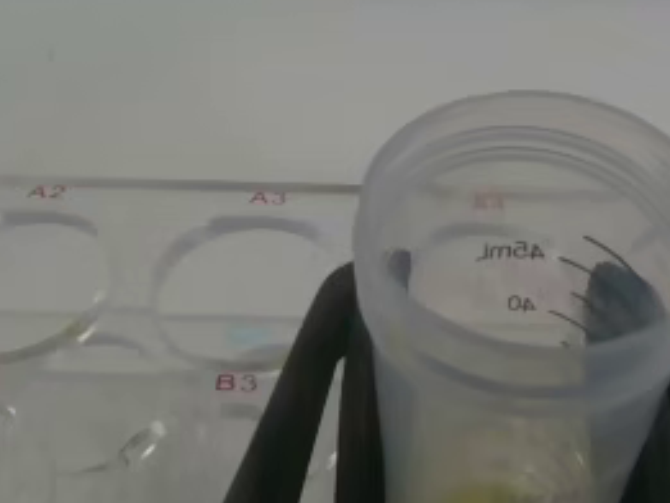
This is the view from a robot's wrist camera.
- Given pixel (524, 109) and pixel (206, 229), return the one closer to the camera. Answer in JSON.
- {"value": "pixel (524, 109)"}
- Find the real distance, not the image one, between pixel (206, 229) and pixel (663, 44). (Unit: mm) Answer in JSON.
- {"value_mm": 172}
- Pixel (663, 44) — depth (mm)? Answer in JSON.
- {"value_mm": 289}
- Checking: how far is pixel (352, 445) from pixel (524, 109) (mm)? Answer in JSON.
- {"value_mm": 44}
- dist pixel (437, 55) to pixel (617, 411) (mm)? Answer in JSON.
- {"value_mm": 224}
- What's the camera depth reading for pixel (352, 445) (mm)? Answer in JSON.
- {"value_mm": 95}
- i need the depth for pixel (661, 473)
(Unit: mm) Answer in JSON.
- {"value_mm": 86}
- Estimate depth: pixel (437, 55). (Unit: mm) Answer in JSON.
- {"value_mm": 289}
